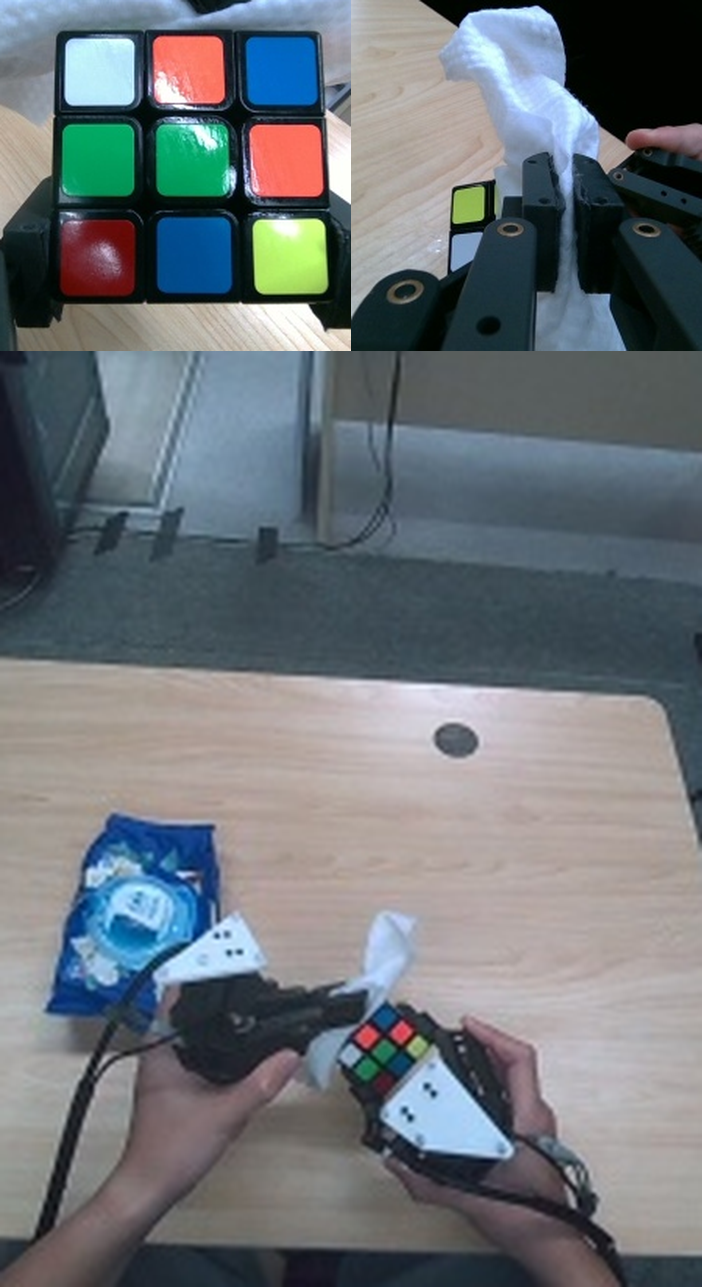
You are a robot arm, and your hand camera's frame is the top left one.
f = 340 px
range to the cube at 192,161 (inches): 2.9
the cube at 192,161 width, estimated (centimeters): 1.6
